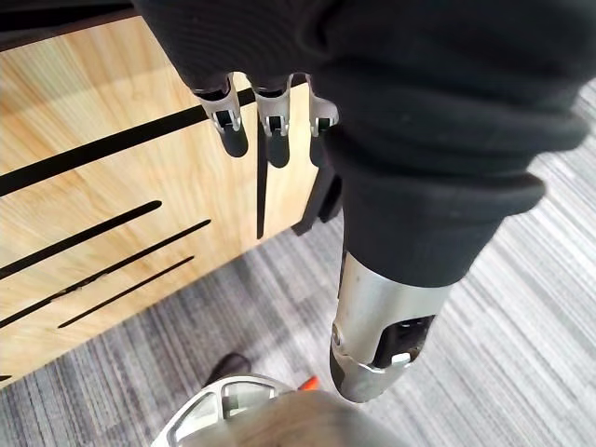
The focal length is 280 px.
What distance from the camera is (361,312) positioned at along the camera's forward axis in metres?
0.085

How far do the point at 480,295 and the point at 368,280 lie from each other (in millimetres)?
866

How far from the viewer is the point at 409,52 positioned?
0.044 m

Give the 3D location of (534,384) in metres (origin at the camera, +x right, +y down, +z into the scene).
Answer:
(0.586, 0.391, 0.720)

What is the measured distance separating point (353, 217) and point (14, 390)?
919 mm

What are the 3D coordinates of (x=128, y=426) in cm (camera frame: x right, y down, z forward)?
(-37.5, 41.2, 59.6)

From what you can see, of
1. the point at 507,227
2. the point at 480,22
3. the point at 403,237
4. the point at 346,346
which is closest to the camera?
the point at 480,22

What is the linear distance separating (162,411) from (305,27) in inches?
30.14

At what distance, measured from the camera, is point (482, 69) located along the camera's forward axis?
0.042 m

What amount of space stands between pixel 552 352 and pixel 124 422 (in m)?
1.062

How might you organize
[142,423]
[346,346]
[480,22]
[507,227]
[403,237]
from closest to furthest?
[480,22] → [403,237] → [346,346] → [142,423] → [507,227]

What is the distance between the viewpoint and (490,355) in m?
0.736

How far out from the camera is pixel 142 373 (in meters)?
0.632

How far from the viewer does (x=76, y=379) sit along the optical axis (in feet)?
2.039

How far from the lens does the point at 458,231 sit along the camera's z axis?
0.191ft

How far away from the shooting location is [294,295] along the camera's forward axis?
71.8 centimetres

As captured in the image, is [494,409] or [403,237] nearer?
[403,237]

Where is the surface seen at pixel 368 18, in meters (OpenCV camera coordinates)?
(0.010, -0.034, 0.045)

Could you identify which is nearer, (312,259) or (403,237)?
(403,237)

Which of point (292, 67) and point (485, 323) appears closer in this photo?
point (292, 67)

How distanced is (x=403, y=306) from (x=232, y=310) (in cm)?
67.6

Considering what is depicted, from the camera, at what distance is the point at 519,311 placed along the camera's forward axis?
0.781 m

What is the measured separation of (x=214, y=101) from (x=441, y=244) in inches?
4.49
